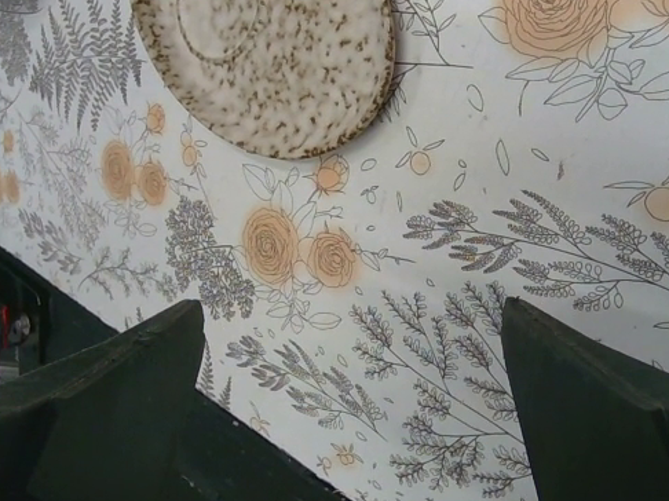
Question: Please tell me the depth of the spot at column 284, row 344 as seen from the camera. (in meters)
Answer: Estimated at 0.28 meters.

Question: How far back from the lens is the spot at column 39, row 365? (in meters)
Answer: It's roughly 0.48 meters from the lens.

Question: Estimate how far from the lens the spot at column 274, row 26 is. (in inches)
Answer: 10 inches, roughly.

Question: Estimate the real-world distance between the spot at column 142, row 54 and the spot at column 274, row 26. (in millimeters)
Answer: That's roughly 118 millimeters.

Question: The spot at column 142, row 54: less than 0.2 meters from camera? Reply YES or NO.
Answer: NO.

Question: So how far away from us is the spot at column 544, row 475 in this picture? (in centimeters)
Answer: The camera is 11 centimeters from the spot at column 544, row 475.

